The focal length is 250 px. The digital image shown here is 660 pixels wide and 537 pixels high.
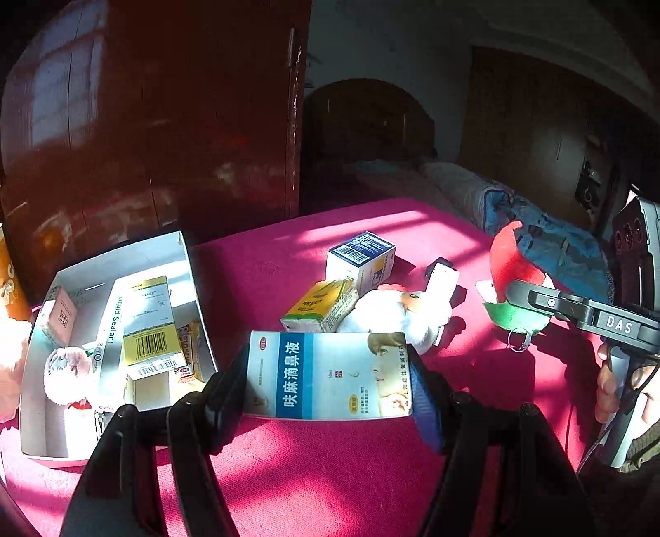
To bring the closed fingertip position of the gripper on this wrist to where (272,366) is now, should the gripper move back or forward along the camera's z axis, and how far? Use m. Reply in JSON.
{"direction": "back", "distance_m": 0.034}

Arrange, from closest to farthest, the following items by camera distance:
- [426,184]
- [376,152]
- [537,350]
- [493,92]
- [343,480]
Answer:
[343,480] → [537,350] → [426,184] → [376,152] → [493,92]

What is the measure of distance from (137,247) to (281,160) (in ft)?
0.929

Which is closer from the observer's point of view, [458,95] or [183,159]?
[183,159]

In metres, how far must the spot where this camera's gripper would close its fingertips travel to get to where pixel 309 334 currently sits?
0.030

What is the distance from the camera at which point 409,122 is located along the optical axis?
2.070 metres

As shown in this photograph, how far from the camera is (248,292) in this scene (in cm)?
31.1

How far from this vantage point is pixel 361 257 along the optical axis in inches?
11.68

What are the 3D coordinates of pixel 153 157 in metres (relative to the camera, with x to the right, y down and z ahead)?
(-0.253, -0.178, 0.274)

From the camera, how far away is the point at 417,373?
0.301 feet

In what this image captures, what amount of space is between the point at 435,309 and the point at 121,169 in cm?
44.1

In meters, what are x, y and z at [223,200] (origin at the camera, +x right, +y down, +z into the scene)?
(-0.173, -0.132, 0.384)

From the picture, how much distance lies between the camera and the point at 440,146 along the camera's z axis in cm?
265.8

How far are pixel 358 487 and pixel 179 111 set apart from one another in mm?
477

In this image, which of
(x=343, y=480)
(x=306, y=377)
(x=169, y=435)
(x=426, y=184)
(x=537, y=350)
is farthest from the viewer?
(x=426, y=184)

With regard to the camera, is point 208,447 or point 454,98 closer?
point 208,447

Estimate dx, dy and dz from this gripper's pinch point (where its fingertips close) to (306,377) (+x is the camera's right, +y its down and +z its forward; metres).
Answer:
(-0.008, 0.004, -0.036)

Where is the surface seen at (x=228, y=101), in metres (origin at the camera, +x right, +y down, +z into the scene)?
(-0.149, -0.268, 0.294)

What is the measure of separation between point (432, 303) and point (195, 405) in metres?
0.216

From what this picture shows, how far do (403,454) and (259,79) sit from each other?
50.2 cm

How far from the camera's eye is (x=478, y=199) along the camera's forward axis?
104.1 cm

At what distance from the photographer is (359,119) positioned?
1.759 meters

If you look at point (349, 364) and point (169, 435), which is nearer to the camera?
point (169, 435)

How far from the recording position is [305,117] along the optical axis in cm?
155.6

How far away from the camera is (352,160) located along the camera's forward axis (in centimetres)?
188.6

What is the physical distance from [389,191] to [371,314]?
1309 millimetres

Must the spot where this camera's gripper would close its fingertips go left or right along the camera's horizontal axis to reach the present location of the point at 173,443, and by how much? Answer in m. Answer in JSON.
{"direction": "left", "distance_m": 0.043}
